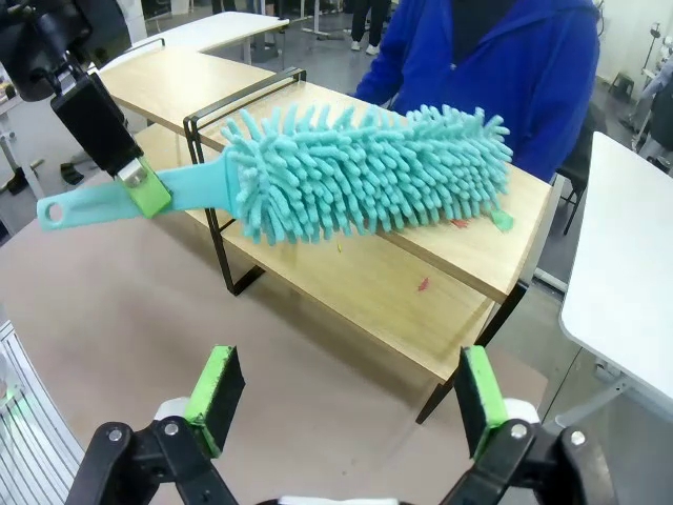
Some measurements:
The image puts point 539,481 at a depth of 3.3 inches.
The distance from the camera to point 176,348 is 23.9 inches.
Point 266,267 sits 21.2 inches from the camera.
